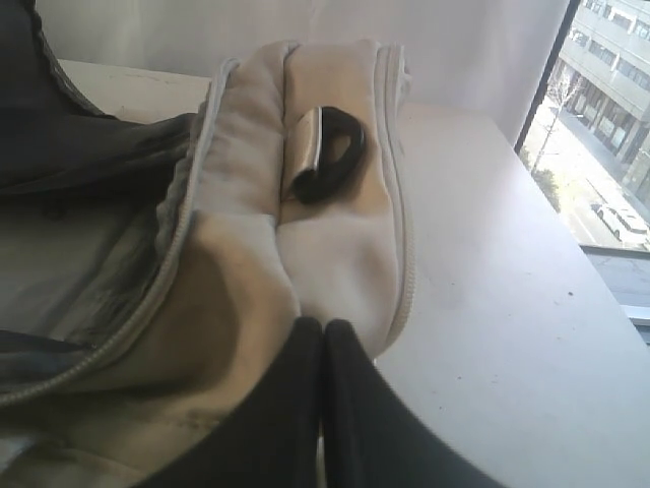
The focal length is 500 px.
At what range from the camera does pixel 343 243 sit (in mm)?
159

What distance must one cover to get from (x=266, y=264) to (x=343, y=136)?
79 millimetres

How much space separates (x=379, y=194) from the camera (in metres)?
0.18

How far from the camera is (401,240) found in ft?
0.56

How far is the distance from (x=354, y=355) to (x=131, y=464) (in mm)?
70

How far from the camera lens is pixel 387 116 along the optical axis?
209 mm

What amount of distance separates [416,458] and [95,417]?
0.10 meters

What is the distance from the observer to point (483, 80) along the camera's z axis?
0.69m

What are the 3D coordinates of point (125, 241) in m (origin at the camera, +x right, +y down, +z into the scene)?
(-0.123, 0.012, 0.311)

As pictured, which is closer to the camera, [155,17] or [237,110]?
[237,110]

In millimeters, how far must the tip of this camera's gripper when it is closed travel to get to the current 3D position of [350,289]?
32

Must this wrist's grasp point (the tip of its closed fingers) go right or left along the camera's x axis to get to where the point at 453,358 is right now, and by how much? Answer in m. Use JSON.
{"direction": "right", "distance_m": 0.086}

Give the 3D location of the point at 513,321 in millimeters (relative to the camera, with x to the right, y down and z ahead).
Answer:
(138, 73, 368)

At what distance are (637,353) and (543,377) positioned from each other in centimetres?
8.2

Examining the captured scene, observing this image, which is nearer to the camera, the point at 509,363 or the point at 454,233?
the point at 509,363

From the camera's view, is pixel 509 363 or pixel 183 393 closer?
pixel 183 393

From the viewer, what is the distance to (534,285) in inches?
15.95

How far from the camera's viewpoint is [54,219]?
325 mm

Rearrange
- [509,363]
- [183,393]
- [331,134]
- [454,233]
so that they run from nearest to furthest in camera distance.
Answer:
1. [183,393]
2. [331,134]
3. [509,363]
4. [454,233]

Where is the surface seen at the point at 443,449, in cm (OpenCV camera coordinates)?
(1.6, 3.1, 7.0)

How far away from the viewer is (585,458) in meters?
0.28

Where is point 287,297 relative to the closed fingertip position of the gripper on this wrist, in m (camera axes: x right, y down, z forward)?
(-0.009, -0.012, 0.013)

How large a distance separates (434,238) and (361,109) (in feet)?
0.85

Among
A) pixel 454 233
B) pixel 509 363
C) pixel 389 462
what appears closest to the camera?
pixel 389 462

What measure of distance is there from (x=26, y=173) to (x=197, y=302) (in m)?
0.22

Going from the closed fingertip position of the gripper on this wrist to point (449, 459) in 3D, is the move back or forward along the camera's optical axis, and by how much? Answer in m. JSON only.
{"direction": "back", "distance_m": 0.053}

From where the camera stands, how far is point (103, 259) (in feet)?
0.97
